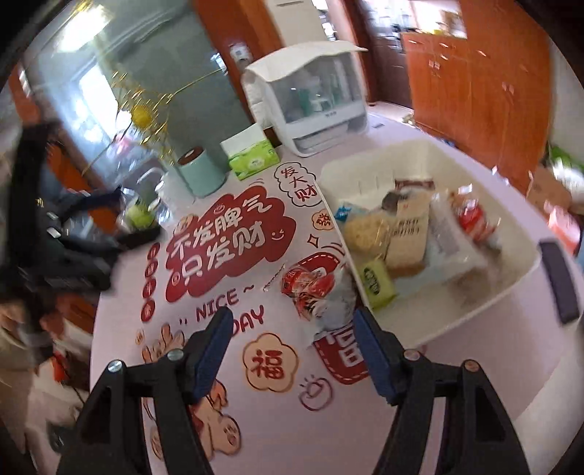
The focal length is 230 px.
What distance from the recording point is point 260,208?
1.621ft

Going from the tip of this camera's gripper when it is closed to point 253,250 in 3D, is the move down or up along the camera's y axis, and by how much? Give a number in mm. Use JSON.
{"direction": "up", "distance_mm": 38}

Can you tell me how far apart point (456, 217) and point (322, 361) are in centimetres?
26.5

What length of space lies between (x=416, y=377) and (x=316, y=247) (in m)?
0.32

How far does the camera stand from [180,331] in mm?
358

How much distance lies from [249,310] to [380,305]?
0.654ft

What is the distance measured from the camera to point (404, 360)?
0.238 ft

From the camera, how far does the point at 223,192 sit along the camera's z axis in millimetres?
604

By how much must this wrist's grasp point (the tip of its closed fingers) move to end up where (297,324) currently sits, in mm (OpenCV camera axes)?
(6, 66, 174)

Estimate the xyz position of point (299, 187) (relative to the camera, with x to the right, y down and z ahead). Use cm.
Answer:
(1.5, -14.7, 49.6)

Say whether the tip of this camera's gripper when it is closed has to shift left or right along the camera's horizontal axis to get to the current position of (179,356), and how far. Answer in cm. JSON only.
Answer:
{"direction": "left", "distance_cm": 4.6}

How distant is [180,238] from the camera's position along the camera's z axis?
21.25 inches

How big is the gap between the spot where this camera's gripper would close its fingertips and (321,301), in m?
0.12

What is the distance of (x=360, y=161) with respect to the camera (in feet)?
1.19

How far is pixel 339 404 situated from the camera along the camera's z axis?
0.22m

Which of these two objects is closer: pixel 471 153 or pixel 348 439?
pixel 348 439

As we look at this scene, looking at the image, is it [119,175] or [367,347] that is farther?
[119,175]

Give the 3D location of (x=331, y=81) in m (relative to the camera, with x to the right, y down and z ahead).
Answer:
(0.097, -0.430, 0.438)

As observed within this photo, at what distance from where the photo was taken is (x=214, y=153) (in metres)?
0.62

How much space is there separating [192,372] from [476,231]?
1.038 feet

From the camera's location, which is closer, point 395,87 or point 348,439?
point 348,439

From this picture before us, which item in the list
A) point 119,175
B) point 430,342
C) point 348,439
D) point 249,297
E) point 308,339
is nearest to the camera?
point 348,439

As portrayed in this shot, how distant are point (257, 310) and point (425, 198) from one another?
0.30m

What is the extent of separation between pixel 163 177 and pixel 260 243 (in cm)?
39.5

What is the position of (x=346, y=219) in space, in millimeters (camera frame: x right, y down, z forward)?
(85, -51, 346)

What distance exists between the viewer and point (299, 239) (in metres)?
0.40

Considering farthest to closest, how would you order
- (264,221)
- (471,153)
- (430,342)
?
(471,153)
(264,221)
(430,342)
